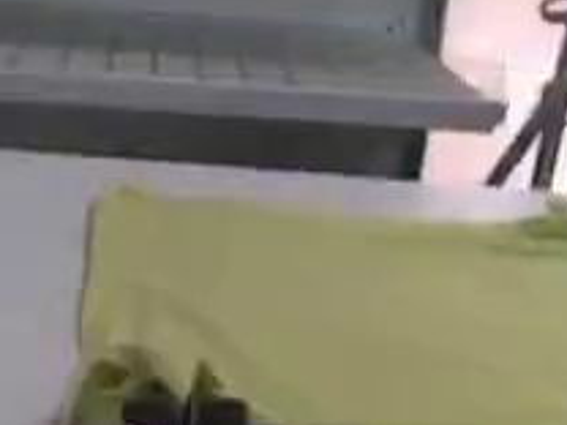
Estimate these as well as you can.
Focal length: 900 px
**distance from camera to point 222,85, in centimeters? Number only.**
108.0

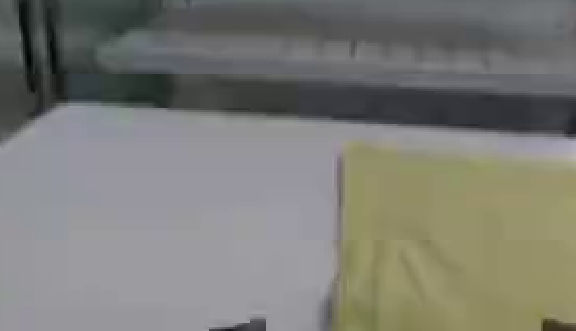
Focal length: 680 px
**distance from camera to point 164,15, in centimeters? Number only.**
139.8

